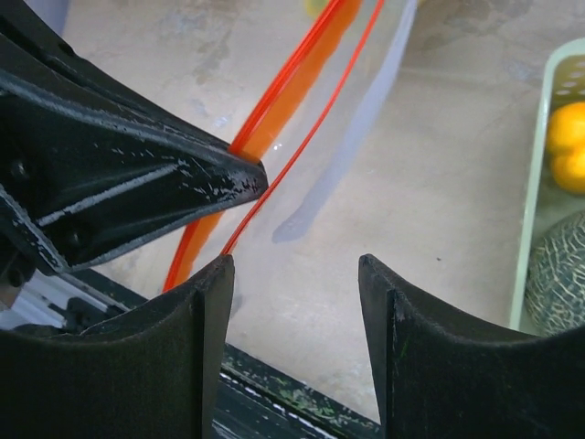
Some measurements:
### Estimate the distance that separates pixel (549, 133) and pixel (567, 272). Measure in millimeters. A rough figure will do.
97 mm.

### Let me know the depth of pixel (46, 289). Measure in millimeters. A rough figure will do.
553 mm.

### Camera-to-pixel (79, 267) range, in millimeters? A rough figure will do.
129 mm.

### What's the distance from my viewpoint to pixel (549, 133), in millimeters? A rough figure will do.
243 mm.

